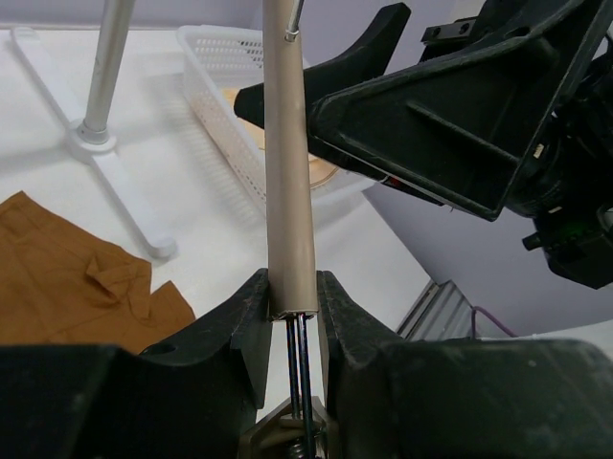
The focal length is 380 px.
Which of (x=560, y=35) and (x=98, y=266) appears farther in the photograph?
(x=98, y=266)

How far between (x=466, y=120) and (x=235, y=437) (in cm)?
13.2

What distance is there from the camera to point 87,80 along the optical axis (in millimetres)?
546

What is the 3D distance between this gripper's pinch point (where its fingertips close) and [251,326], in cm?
5.2

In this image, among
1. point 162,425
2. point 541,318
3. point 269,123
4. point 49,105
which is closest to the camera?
point 162,425

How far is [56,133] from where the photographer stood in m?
0.479

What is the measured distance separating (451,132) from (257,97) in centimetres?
9.7

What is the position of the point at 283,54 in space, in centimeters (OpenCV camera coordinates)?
(-0.9, -6.4, 13.3)

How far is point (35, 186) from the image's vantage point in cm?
43.2

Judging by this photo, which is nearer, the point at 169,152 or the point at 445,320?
the point at 169,152

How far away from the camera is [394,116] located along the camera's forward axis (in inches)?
5.12

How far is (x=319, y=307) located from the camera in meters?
0.121

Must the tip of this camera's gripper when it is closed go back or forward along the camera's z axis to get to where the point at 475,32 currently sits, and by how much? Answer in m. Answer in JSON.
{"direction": "forward", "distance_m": 0.035}

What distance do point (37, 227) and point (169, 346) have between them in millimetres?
432

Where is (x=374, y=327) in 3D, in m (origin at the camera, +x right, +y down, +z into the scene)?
(0.015, 0.021, 0.086)

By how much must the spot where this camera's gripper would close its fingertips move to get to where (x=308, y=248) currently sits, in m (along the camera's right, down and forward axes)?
(0.006, -0.012, -0.030)

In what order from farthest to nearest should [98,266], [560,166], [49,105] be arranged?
[49,105] → [98,266] → [560,166]

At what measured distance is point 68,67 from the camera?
0.539m

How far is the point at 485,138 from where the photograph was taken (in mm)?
149

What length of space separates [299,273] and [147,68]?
2.133 ft

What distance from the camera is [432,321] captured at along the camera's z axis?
2.347ft

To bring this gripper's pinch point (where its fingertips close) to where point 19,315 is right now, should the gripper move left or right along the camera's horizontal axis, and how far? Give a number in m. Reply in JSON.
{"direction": "left", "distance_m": 0.277}

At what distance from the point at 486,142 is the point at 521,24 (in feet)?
0.149

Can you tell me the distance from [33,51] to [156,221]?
289mm

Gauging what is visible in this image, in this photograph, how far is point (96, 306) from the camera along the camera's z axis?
40.2cm

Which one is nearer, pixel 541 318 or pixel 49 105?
pixel 49 105

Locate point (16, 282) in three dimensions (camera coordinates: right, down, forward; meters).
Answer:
(-0.295, 0.048, 0.374)
